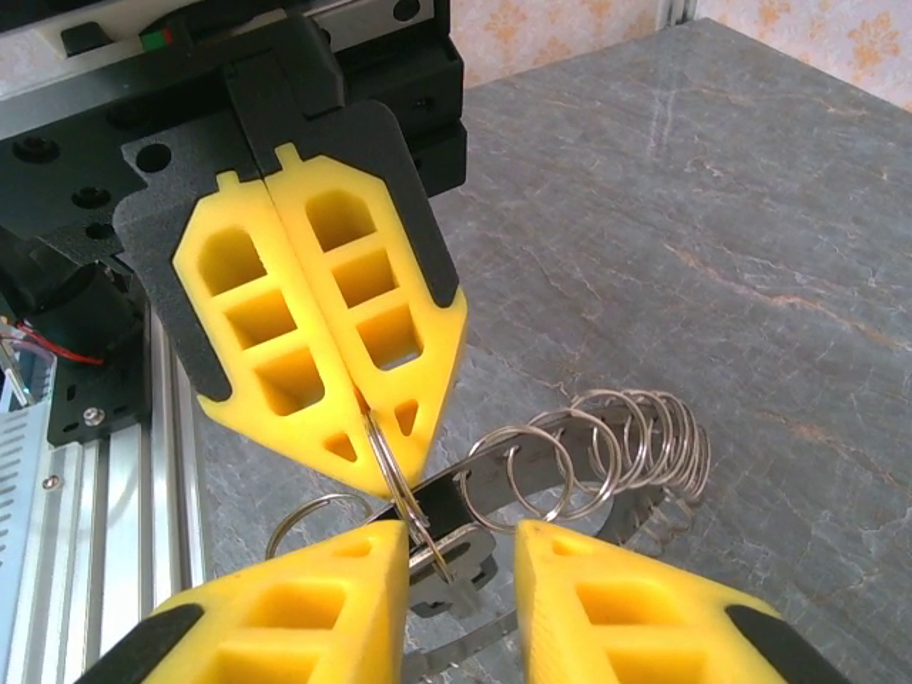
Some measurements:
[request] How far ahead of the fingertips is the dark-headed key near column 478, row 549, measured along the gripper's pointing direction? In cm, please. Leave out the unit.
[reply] 1.6
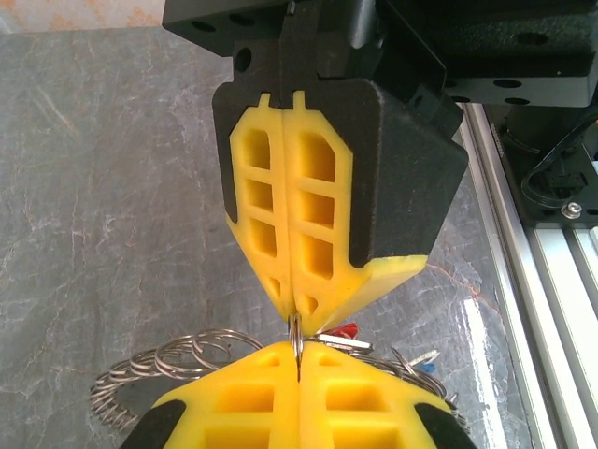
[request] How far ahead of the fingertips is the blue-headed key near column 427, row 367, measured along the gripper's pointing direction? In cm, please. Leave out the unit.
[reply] 11.4
